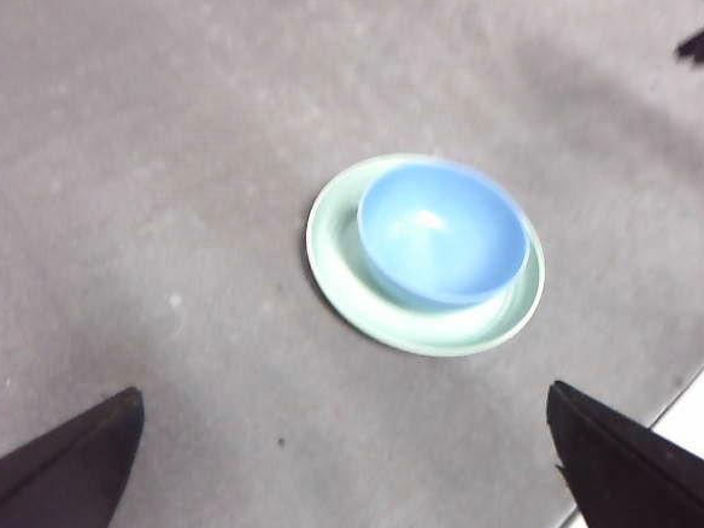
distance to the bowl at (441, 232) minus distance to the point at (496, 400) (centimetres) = 8
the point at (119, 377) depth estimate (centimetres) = 38
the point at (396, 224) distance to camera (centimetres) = 49
